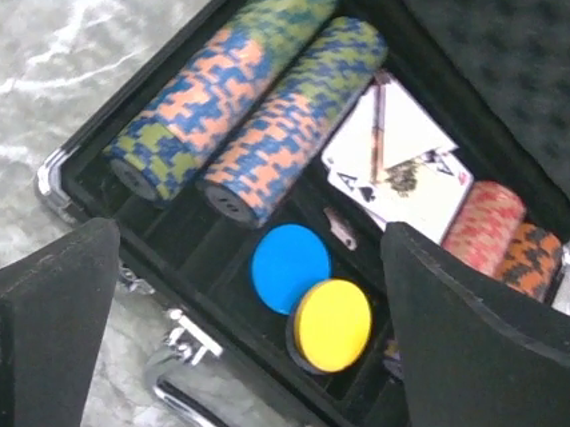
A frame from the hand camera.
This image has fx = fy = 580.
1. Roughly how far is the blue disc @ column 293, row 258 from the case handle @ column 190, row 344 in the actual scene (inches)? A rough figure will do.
Straight line: 3 inches.
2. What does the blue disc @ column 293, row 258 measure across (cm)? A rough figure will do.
Roughly 5 centimeters.
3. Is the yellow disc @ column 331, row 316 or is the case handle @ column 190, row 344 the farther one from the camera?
The yellow disc is more distant.
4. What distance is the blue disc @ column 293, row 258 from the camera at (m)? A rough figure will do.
About 0.33 meters from the camera.
